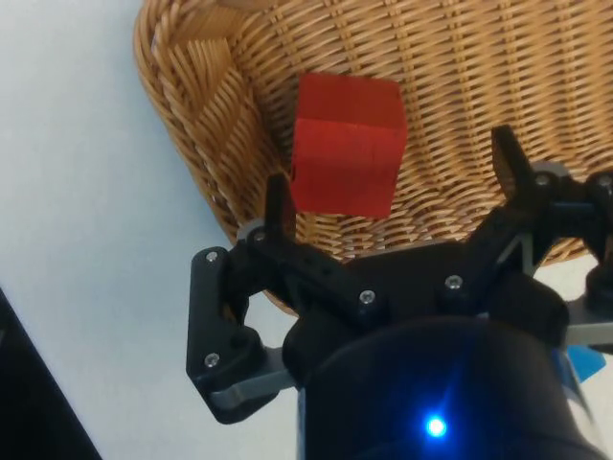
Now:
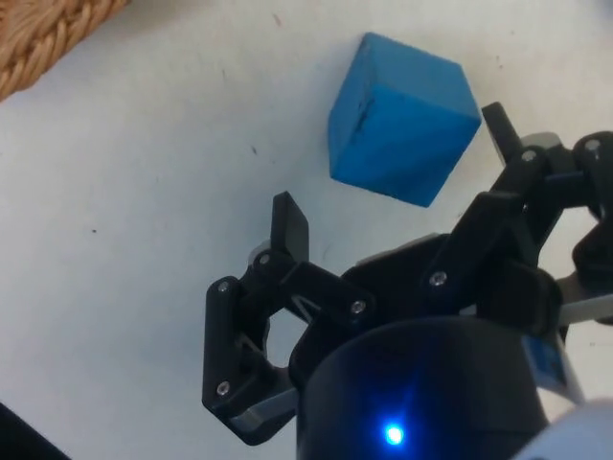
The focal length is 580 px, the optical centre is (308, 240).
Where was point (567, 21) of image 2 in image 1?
out of view
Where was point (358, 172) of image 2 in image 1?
hidden
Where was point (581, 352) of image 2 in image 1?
out of view
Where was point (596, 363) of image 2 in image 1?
out of view
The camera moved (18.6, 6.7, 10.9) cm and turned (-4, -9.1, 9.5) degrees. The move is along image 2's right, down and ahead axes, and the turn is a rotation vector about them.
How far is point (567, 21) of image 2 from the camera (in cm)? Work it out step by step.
Same point in image 1: out of view, so can't triangulate
Estimated depth ≈ 25.8 cm
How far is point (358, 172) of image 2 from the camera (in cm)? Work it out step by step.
Same point in image 1: hidden, so can't triangulate
Estimated depth ≈ 25.3 cm
